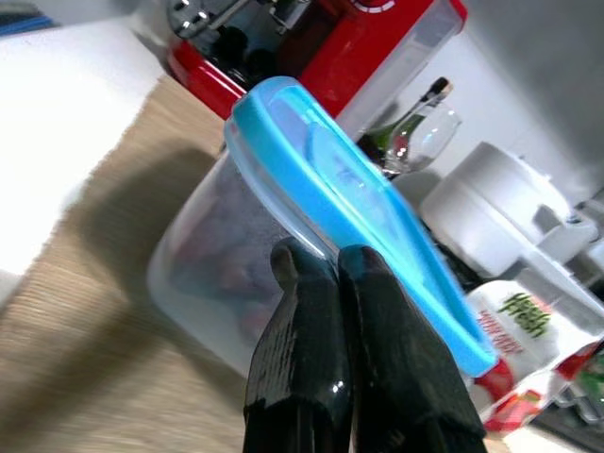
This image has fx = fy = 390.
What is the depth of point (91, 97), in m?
0.257
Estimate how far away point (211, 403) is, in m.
0.151
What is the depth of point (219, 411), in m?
0.152
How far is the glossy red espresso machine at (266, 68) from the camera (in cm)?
44.3
